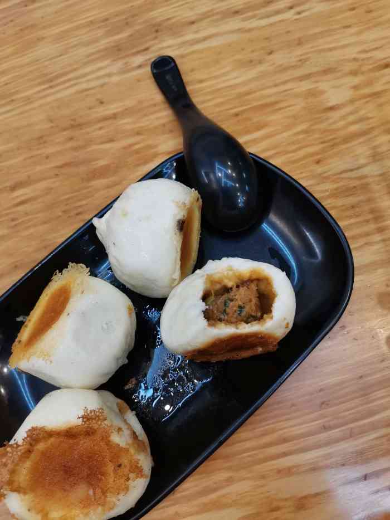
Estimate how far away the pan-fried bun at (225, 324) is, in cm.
20.5
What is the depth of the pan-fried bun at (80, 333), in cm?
21.5
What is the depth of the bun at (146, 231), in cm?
22.4
